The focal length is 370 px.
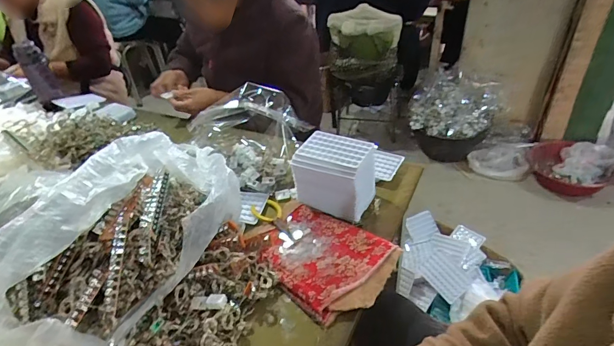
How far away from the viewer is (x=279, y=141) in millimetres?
914

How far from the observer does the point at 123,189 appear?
0.520 m

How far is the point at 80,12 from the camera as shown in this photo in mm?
1395

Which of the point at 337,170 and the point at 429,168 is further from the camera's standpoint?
the point at 429,168

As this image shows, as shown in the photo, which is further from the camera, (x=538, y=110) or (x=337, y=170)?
(x=538, y=110)

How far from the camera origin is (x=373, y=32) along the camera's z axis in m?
1.621

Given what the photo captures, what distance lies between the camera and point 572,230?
1.456m

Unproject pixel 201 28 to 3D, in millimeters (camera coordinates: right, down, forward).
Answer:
(-308, -423, 1093)

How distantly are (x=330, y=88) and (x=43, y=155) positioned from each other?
4.883 feet

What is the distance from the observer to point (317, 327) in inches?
20.22

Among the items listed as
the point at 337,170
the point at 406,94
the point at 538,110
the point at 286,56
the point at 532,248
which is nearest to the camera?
the point at 337,170

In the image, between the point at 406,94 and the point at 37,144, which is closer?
the point at 37,144

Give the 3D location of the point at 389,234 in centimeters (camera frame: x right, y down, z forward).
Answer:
(14.4, 10.6, 63.9)

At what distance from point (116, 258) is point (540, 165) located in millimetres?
1746

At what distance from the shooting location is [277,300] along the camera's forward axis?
554 millimetres

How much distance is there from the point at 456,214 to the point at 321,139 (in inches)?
44.59

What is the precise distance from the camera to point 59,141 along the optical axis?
32.71 inches

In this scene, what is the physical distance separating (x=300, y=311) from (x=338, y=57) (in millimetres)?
1511

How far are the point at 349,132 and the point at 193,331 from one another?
194.9 cm

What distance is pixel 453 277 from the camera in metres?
1.004

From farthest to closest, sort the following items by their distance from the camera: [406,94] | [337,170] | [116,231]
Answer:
1. [406,94]
2. [337,170]
3. [116,231]

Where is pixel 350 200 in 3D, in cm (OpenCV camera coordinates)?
(7.8, 4.9, 65.4)

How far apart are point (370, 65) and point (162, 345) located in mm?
1477
